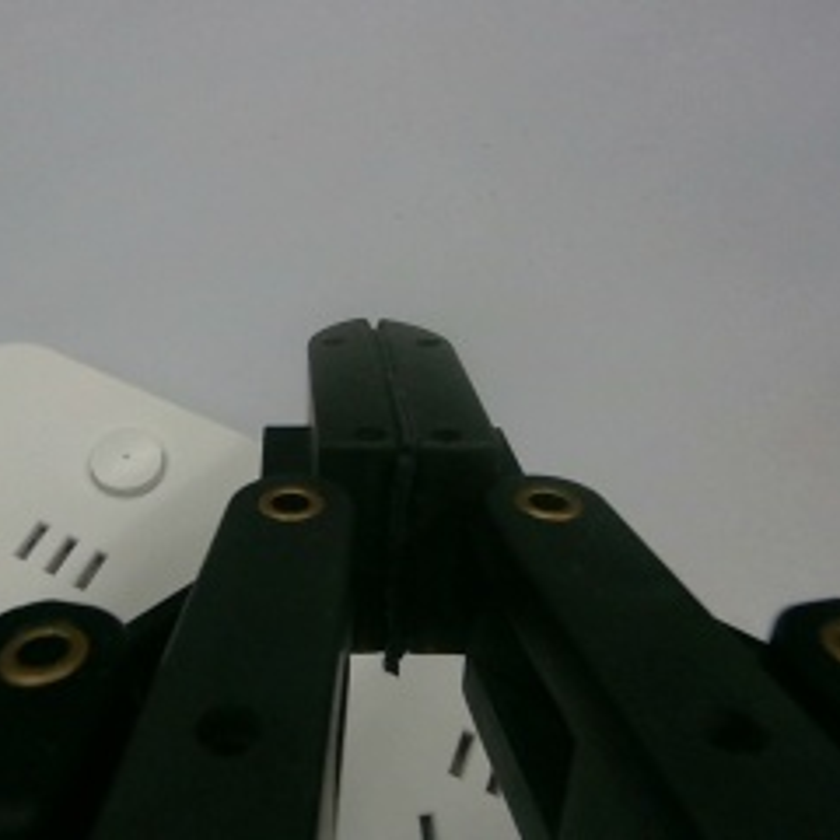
Tell me how wide the round button is. (in m) Answer in JSON.
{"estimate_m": 0.015}

How far from the camera would you say the round button is? (in m) Answer in JSON.
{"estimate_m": 0.149}

